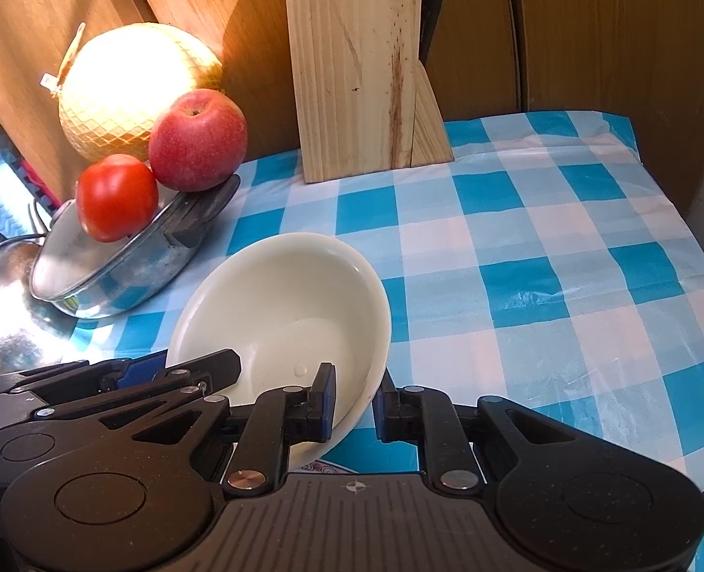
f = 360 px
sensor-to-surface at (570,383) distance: 18.2 cm
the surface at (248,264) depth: 17.0 cm
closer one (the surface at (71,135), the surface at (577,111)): The surface at (71,135)
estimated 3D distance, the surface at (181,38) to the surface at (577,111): 43.8 cm
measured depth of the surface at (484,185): 30.5 cm
